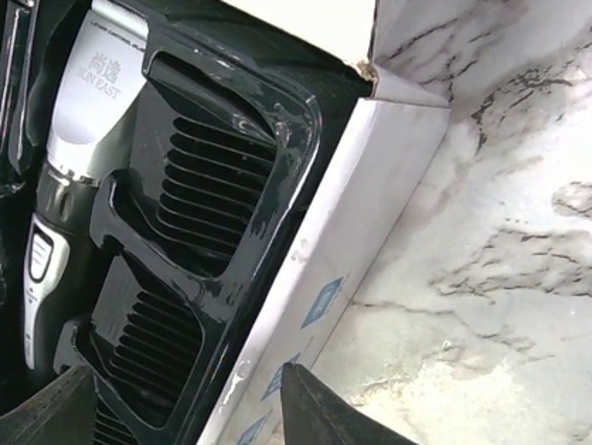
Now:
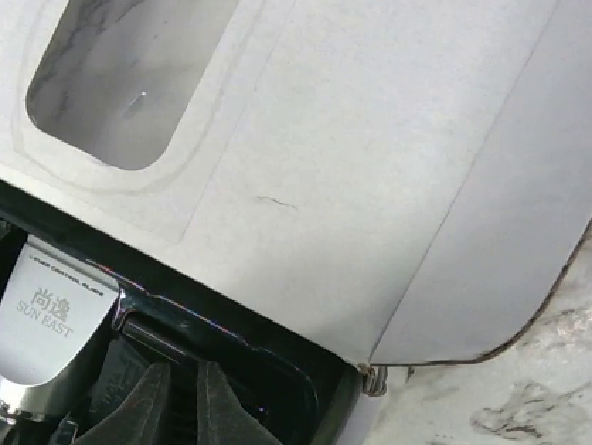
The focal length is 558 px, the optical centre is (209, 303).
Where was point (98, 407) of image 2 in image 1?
[133, 162]
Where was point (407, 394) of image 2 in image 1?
[476, 173]
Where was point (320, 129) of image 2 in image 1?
out of view
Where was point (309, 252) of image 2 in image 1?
out of view
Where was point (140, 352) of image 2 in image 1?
[165, 96]
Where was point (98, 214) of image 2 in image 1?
out of view
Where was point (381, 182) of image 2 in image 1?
out of view
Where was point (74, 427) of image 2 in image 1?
[112, 185]
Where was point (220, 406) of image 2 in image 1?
on the gripper
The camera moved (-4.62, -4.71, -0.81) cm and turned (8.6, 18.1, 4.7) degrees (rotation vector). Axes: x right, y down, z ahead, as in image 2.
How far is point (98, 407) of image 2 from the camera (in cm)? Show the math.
Match in image 1: (133, 162)
Lens distortion: small
With the camera's turn undone = (133, 162) rotated by (-8.6, -18.1, -4.7) degrees = (-66, 254)
Shift in x = -66 - 98 = -164 px
Pixels from centre = -66 - 209 = -275 px
Depth = (focal length · move right - pixels from centre · move ahead) / shift = (558 · (-4.62) - (-275) · (-0.81)) / (-164) = (-2577.96 - 222.75) / (-164) = -2800.71 / (-164) = 17.1 cm
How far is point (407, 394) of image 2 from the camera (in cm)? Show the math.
Match in image 1: (476, 173)
Lens distortion: small
With the camera's turn undone = (476, 173) rotated by (-8.6, -18.1, -4.7) degrees = (272, 255)
Shift in y = 255 - 394 = -139 px
Pixels from centre = 255 - 303 = -48 px
Depth = (focal length · move down - pixels from centre · move ahead) / shift = (558 · (-4.71) - (-48) · (-0.81)) / (-139) = (-2628.18 - 38.88) / (-139) = -2667.06 / (-139) = 19.2 cm
